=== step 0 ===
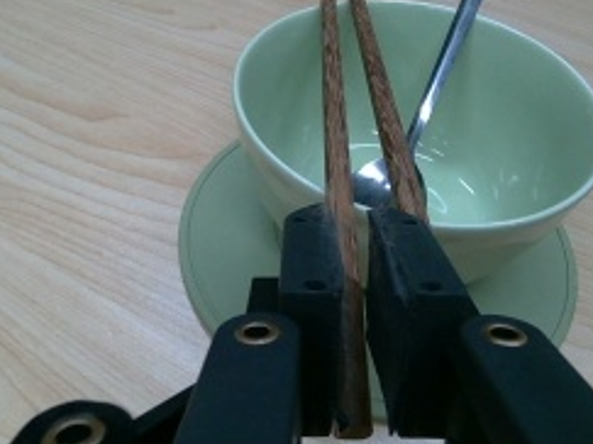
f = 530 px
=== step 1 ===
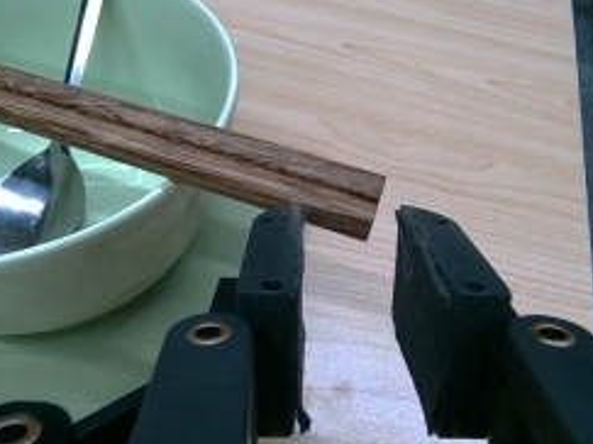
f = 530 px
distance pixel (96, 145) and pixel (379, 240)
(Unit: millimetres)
108
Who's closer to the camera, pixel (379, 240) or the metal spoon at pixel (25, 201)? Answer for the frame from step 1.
metal spoon at pixel (25, 201)
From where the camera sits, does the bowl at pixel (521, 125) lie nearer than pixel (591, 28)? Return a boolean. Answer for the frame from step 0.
True
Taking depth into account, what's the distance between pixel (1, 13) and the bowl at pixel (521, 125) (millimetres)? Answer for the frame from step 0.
307
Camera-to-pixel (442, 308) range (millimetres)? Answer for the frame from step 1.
75
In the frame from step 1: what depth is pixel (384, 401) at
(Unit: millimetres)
157
